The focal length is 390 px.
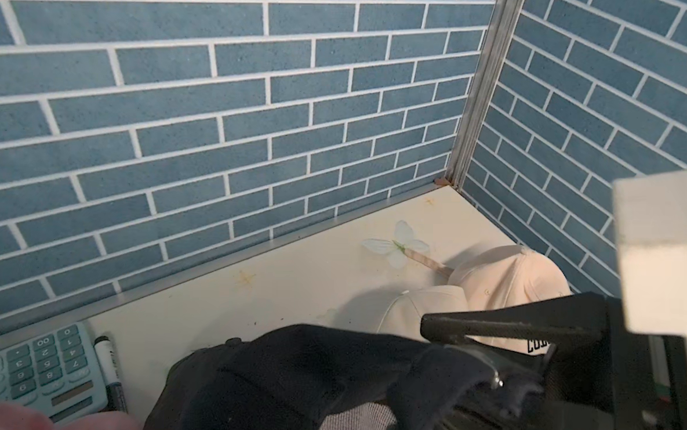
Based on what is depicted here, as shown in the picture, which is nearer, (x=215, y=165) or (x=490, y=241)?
(x=215, y=165)

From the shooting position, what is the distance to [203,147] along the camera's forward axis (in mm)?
532

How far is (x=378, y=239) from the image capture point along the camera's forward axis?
0.676 metres

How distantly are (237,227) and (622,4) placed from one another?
0.653 meters

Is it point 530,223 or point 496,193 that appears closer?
point 530,223

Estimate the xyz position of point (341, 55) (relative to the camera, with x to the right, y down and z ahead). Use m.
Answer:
(0.000, -0.210, 0.556)

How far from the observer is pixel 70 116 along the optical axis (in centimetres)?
43.3

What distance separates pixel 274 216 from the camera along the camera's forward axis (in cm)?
67.3

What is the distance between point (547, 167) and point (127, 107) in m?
0.639

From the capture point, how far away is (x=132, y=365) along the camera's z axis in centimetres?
50.6

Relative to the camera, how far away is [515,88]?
685 mm

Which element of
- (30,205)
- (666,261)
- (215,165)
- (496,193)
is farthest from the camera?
(496,193)

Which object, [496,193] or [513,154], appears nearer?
[513,154]

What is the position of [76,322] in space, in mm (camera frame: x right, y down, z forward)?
(-319, 122, 547)

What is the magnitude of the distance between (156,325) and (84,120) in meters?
0.241

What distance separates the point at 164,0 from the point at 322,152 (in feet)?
0.951

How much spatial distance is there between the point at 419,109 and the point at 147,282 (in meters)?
0.501

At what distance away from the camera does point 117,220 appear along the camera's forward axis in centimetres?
52.6

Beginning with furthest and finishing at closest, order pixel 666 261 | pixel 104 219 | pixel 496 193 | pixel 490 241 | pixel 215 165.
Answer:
pixel 496 193 → pixel 490 241 → pixel 215 165 → pixel 104 219 → pixel 666 261

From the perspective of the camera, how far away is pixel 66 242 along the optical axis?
50.7cm

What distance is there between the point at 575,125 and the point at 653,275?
633 millimetres

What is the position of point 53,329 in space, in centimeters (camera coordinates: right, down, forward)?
(-34.0, 12.7, 54.0)

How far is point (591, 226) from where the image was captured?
0.620 meters
